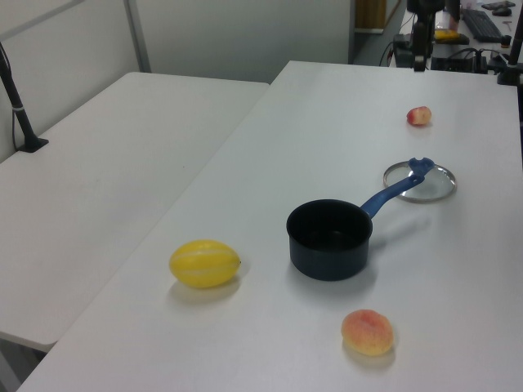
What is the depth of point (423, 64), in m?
1.027
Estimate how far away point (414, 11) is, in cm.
99.4
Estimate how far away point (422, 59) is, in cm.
101.6
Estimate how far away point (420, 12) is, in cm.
98.8
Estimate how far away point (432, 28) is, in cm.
100.9
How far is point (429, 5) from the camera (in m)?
0.976
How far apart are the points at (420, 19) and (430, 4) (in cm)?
3.2
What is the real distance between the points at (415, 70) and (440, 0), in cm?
14.0
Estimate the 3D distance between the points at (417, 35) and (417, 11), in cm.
5.1
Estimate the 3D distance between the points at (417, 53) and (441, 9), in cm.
9.6
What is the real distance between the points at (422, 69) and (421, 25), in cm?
9.5
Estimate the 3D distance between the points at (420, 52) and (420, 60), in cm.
2.8
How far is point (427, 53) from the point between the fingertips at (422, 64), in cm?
4.5
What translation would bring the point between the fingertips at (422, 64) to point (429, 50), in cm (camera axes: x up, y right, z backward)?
3.6, 2.1, -2.2
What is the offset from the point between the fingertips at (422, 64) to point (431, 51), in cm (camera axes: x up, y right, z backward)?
3.4, 2.5, -2.1
